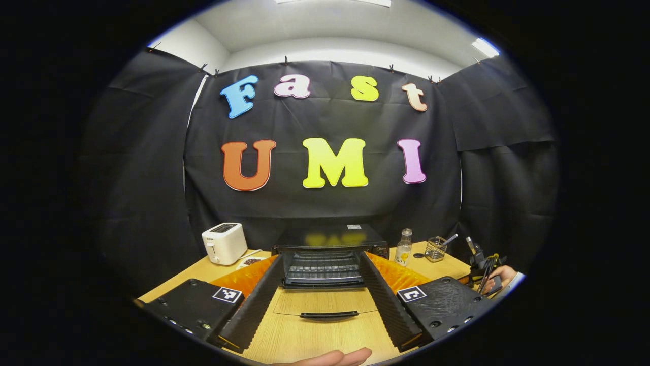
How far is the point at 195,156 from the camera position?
0.67m

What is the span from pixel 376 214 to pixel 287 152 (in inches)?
22.89

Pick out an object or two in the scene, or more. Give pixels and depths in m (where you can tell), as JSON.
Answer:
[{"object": "small dish", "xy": [251, 261]}, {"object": "clear bottle", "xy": [403, 247]}, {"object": "black electric oven", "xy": [325, 239], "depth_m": 0.449}, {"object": "white toaster", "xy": [223, 242], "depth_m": 0.485}]

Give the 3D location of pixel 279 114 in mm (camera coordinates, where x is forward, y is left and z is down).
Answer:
(777, 235, -437)

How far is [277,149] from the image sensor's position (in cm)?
78.6

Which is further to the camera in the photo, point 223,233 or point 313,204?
point 313,204

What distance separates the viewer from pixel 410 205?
0.79 m

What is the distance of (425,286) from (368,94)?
1.05 m

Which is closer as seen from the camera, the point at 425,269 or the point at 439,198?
the point at 425,269

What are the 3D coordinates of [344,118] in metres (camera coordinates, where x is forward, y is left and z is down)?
(0.823, -0.119, -0.426)

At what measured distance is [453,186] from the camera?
0.74m

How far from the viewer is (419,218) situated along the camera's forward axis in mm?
779

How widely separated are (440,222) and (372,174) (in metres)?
0.54

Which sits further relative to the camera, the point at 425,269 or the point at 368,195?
the point at 368,195

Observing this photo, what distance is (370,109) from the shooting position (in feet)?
2.66

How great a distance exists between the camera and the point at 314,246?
1.292 feet

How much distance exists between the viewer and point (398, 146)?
0.80m

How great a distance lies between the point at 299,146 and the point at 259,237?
570 millimetres
